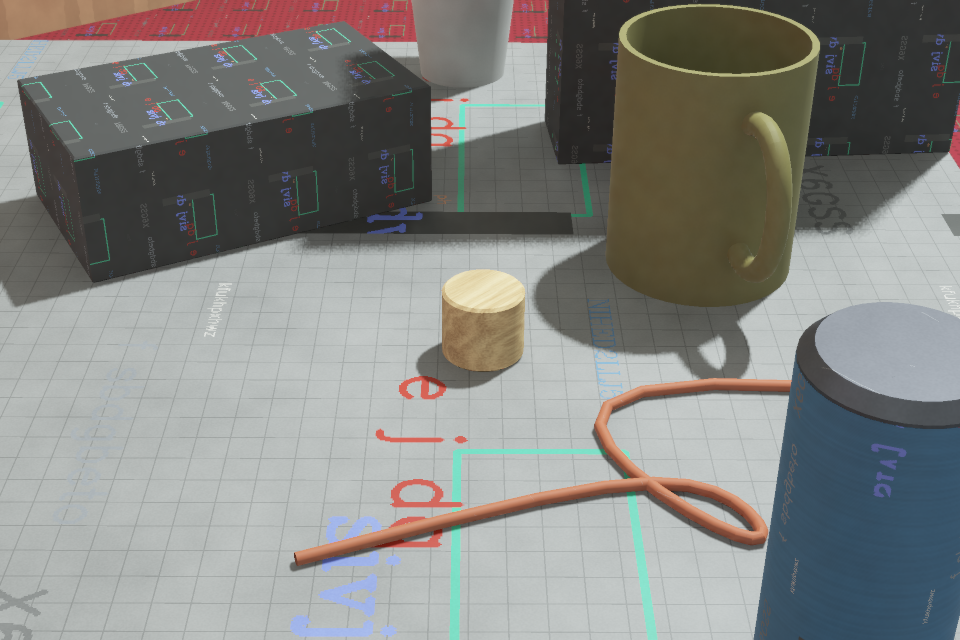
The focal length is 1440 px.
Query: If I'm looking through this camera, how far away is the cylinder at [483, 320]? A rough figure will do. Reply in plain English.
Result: 57 centimeters or so.
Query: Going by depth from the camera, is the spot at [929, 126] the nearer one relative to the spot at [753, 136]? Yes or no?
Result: no
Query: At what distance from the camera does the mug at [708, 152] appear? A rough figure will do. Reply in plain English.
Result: I'd say 59 centimeters.
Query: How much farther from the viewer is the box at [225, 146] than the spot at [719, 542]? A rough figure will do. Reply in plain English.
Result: Estimated 15 centimeters.
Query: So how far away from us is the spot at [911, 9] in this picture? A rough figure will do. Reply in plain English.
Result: About 72 centimeters from the camera.
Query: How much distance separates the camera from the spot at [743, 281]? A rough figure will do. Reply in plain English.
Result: About 63 centimeters from the camera.
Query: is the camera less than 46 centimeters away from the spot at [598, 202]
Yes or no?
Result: no
